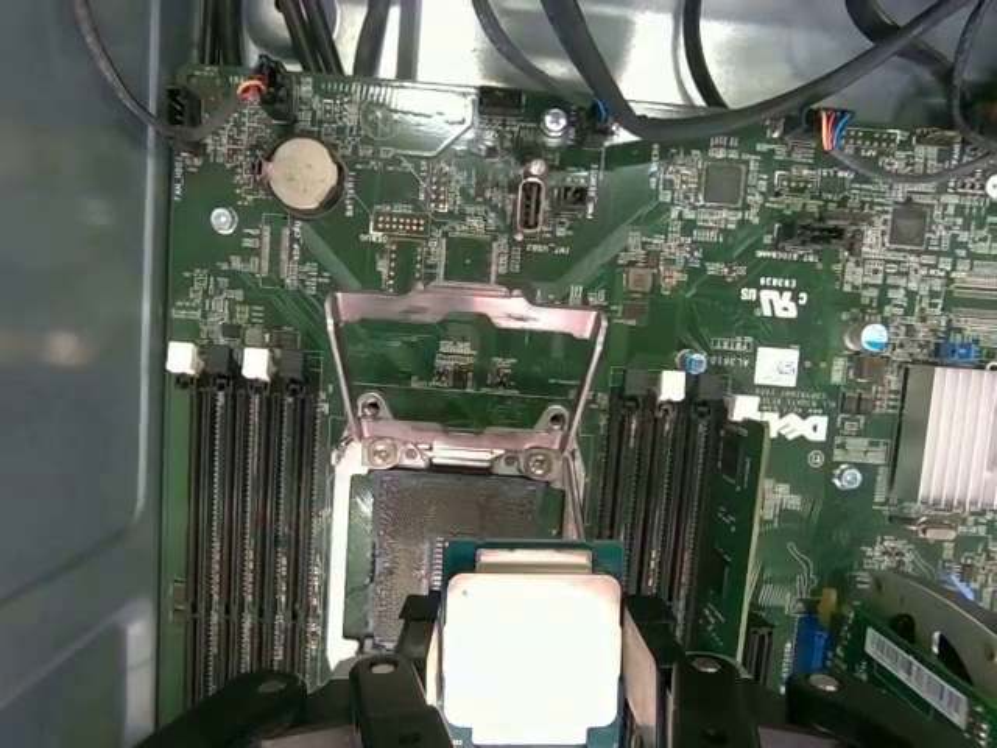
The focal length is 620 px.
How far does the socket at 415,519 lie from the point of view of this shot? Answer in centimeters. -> 18.8 centimeters
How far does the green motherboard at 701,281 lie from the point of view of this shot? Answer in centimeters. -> 18.9 centimeters
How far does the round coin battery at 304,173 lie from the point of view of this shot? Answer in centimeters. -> 17.7 centimeters
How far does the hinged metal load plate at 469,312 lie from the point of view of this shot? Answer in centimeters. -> 18.8 centimeters
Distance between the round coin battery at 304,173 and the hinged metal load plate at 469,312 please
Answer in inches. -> 2.5 inches
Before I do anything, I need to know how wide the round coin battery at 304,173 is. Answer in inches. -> 0.9 inches
